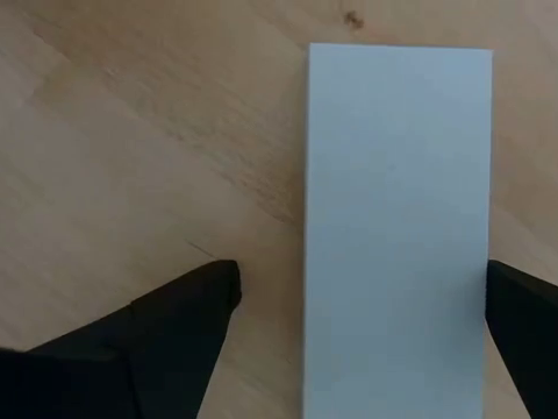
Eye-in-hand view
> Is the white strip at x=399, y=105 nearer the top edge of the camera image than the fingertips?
Yes.
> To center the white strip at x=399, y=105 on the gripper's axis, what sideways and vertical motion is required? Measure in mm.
Move 12 mm right and 47 mm up.
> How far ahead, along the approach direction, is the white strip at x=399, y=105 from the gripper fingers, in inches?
0.3 in.
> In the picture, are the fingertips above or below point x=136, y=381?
The fingertips appear above point x=136, y=381 in the picture.
